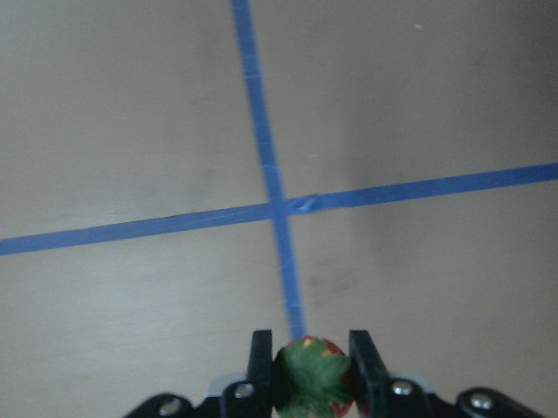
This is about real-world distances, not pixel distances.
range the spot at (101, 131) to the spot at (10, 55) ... 6.6 centimeters.
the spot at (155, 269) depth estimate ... 24.9 centimeters.
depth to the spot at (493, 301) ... 24.7 centimeters.
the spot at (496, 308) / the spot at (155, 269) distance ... 21.1 centimeters.
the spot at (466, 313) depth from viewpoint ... 24.9 centimeters.
